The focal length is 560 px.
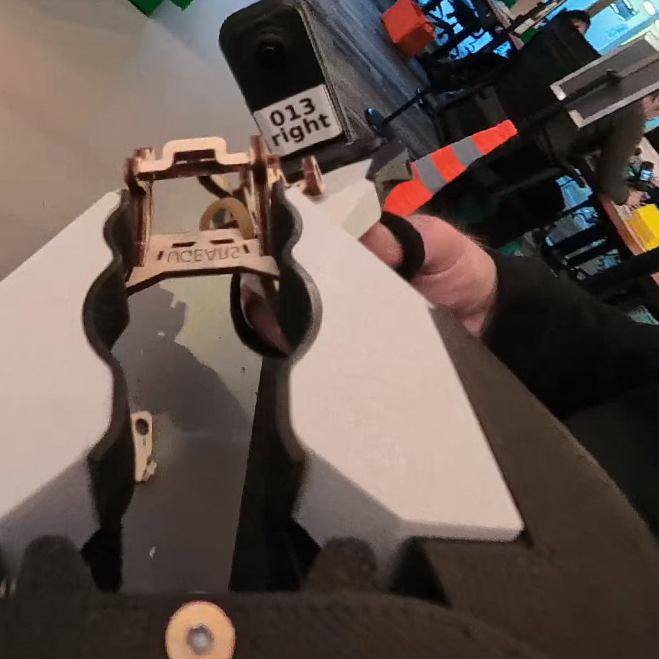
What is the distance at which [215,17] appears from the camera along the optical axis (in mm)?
524

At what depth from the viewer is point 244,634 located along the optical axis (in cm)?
5.4

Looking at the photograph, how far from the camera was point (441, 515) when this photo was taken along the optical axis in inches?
2.80

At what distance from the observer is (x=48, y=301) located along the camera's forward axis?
0.09 meters

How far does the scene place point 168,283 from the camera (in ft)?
1.03

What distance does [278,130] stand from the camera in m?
0.29

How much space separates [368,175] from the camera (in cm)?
21.2

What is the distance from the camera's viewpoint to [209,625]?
0.05 meters

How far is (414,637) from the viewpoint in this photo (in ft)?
0.19
